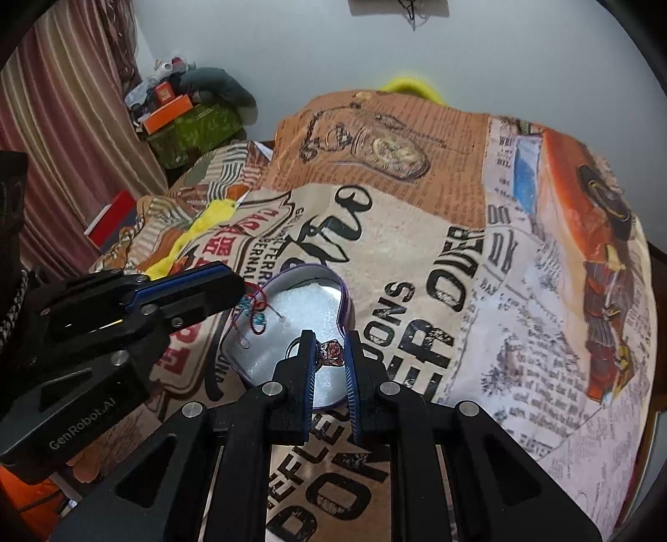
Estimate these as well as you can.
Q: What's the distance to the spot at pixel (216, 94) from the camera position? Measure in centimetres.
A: 108.9 centimetres
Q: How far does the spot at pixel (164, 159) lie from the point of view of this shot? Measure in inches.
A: 50.6 inches
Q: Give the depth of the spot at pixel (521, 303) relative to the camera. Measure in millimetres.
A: 194 millimetres
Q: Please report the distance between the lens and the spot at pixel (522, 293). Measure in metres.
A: 0.199 metres
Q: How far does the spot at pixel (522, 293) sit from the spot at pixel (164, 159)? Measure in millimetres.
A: 1799 millimetres
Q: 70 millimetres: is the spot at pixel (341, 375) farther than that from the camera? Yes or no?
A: yes
